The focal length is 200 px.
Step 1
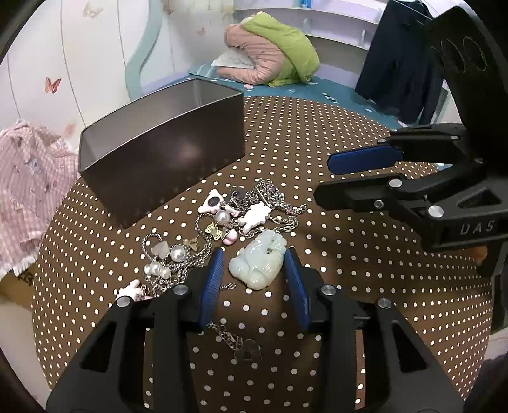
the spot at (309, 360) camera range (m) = 0.08
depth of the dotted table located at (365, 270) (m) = 0.12
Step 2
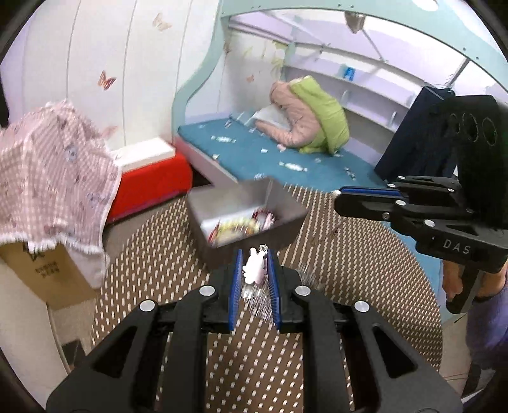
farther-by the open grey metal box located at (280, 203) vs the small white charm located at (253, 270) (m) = 0.19
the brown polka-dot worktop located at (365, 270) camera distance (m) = 0.27
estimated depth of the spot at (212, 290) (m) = 0.08
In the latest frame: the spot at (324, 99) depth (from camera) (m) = 1.23
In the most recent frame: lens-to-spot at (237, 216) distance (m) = 0.32
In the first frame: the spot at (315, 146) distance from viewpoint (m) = 0.21
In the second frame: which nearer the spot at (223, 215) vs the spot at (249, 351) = spot at (249, 351)
